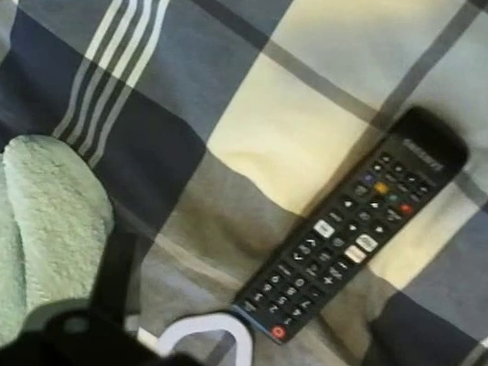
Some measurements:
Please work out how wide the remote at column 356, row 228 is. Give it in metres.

0.043 metres.

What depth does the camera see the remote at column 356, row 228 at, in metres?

0.384 metres.

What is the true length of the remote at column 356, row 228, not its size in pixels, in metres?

0.174 metres.

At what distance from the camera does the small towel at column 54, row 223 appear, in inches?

17.1 inches.

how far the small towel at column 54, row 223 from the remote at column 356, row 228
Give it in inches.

7.5 inches.

